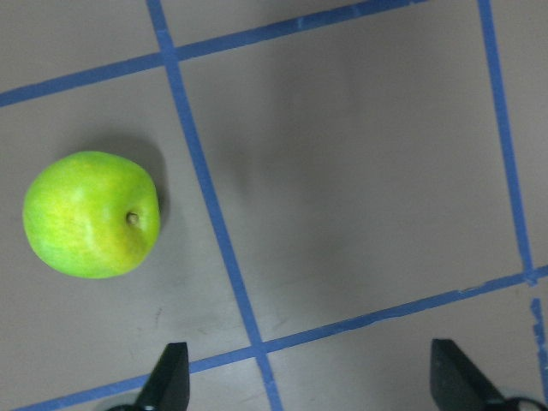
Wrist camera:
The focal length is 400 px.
> Report the depth value at the apple seen at (89, 213). I need it in cm.
23.6 centimetres
> So how far away from us is the spot at (413, 272) in this picture in cm?
32.8 centimetres
> Tell me which of the spot at (158, 129) and the spot at (127, 173) is more distant from the lens.
the spot at (158, 129)
